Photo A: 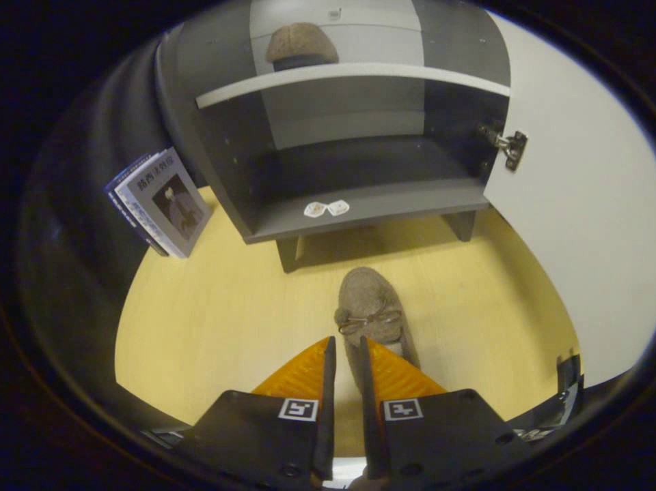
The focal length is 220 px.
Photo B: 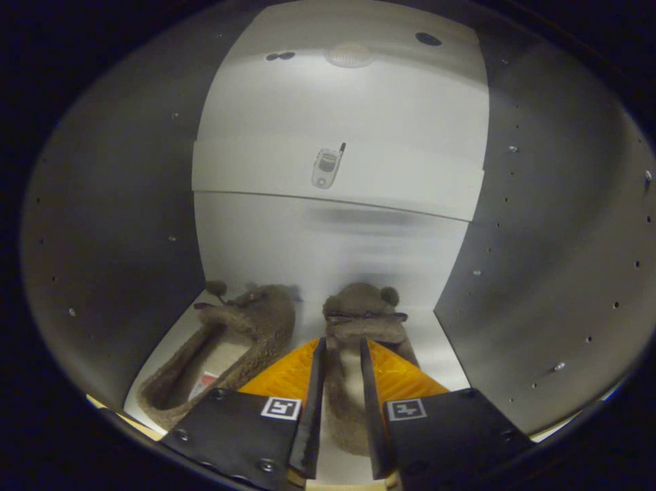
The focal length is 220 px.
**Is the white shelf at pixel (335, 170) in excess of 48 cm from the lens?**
No.

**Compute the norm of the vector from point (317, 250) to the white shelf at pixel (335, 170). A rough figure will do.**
They're about 11 cm apart.

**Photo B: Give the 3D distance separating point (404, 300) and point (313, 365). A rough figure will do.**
They're about 22 cm apart.

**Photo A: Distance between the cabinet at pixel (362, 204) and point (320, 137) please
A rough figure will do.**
Close to 30 cm.

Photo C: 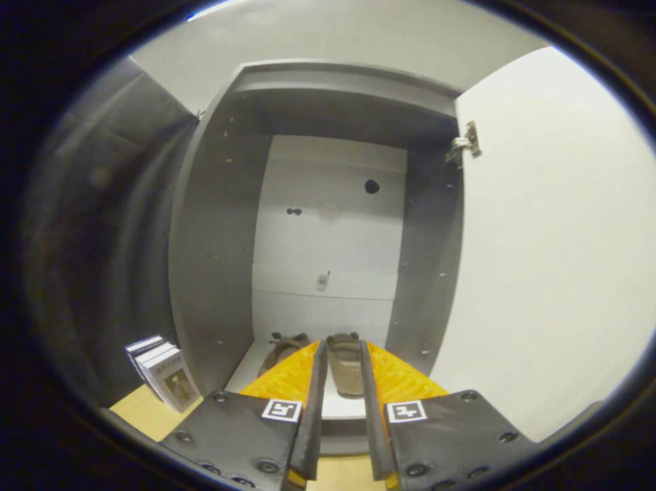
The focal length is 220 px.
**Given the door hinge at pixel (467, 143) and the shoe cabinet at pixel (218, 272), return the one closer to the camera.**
The door hinge sits closer.

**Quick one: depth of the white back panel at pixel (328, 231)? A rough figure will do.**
Close to 54 cm.

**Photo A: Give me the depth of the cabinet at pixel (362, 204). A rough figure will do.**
The camera is 28 cm from the cabinet at pixel (362, 204).

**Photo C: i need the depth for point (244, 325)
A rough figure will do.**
The camera is 46 cm from point (244, 325).

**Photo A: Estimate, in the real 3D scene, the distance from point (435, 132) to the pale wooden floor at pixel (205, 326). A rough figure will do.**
63 cm or so.

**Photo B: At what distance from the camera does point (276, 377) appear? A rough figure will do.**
Somewhere near 9 cm.

